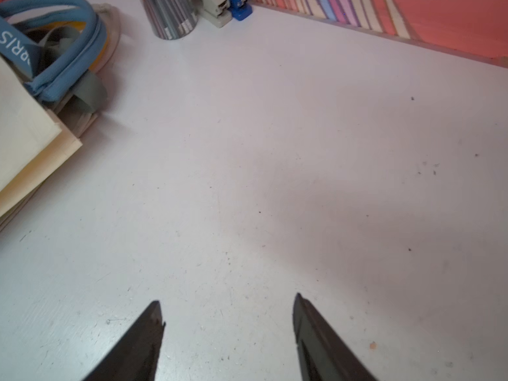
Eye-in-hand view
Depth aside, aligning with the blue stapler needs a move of 0.012 m to the right and 0.176 m up.
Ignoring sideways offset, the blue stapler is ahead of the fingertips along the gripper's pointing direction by 0.412 m.
